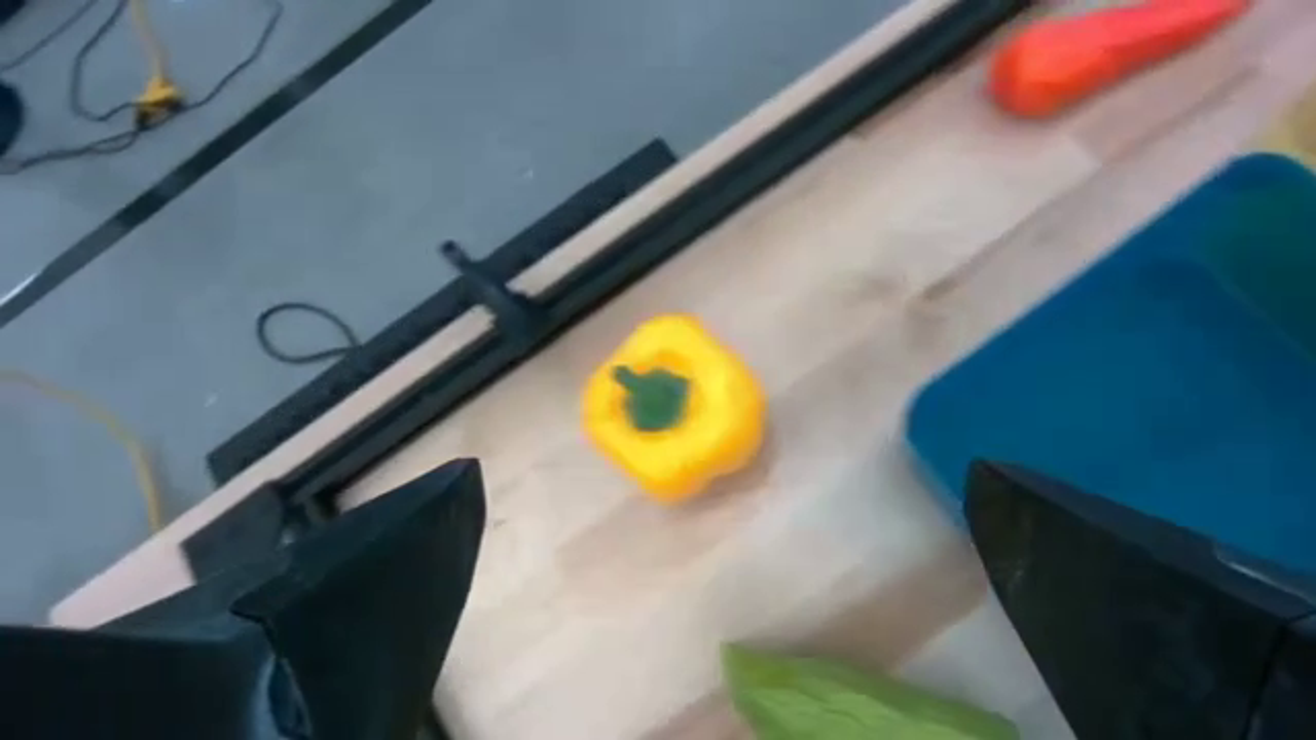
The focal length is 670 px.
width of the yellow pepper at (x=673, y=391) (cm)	7.2
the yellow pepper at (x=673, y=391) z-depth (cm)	27.3
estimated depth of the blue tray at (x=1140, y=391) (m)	0.308
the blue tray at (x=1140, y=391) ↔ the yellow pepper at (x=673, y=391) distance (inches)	8.7
